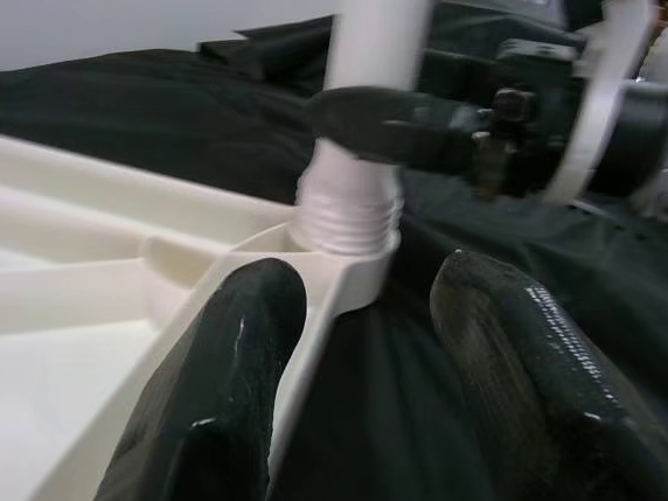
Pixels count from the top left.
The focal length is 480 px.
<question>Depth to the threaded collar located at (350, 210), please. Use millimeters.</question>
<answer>225 millimetres</answer>
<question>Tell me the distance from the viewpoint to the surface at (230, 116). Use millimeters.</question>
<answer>433 millimetres</answer>
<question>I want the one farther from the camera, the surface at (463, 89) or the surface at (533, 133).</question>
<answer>the surface at (463, 89)</answer>
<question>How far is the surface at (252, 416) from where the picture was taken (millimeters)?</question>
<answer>60 millimetres</answer>
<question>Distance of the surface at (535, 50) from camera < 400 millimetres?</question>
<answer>yes</answer>
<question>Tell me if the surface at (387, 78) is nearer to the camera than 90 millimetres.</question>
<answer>no</answer>
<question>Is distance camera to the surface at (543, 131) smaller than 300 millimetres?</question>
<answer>yes</answer>
